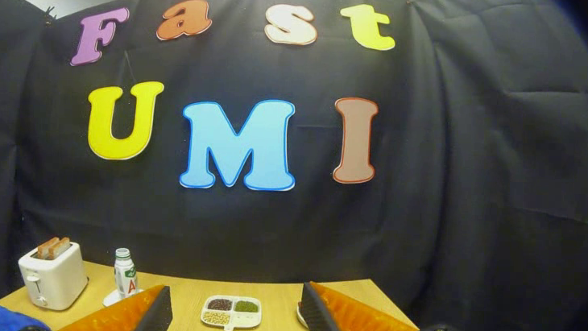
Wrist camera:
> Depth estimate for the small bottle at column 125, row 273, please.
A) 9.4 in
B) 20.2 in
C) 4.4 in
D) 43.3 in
B) 20.2 in
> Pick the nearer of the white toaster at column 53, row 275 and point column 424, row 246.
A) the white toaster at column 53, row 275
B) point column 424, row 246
A) the white toaster at column 53, row 275
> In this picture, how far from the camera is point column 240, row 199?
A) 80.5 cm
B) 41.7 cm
A) 80.5 cm
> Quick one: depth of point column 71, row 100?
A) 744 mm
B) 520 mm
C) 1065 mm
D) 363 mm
A) 744 mm
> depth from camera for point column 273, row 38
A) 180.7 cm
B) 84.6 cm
B) 84.6 cm
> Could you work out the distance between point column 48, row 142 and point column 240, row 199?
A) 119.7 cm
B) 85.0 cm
B) 85.0 cm
